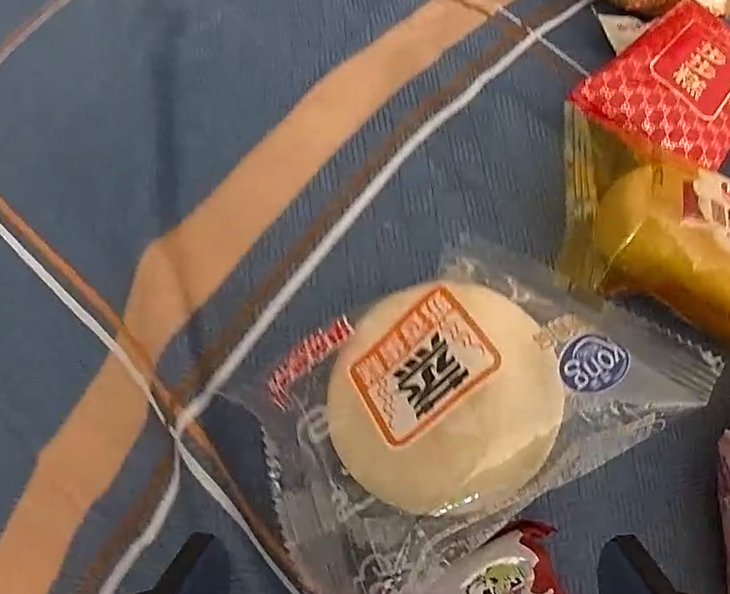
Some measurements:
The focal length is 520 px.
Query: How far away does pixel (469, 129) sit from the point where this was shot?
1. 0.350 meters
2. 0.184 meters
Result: 2.
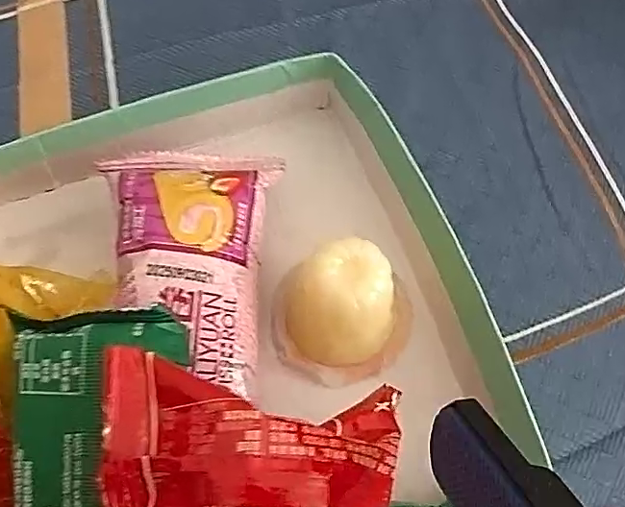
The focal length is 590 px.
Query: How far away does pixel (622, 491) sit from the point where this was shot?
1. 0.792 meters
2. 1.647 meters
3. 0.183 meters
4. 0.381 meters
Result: 3.
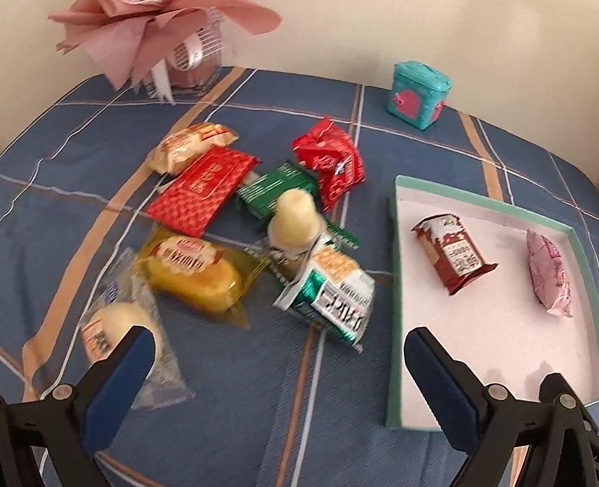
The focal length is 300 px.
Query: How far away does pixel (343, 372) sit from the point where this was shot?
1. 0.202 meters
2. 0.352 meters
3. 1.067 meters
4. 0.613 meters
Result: 1.
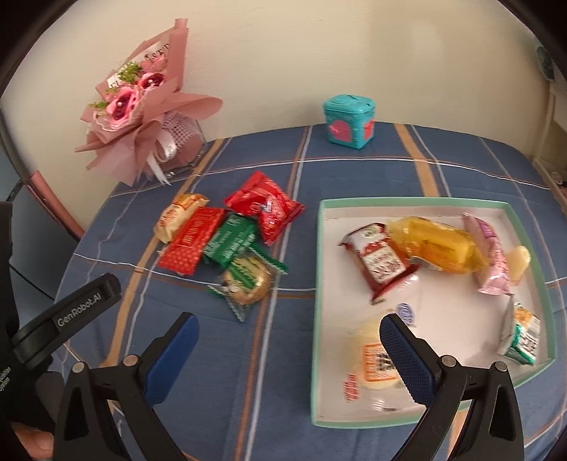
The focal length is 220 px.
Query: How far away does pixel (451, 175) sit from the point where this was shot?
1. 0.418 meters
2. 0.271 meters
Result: 2.
